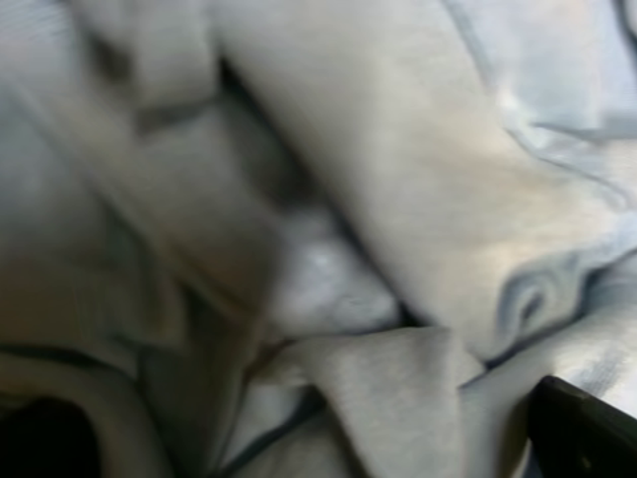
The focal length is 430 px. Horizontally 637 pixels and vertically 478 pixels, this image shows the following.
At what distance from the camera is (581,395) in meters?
0.080

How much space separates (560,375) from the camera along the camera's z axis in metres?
0.097

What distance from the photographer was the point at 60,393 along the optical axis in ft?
0.266

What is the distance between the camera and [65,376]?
0.084 meters

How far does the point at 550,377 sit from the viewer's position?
90 millimetres

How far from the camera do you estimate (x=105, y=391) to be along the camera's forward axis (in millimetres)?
87

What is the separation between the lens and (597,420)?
7.2 cm

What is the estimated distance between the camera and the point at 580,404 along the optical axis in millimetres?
77
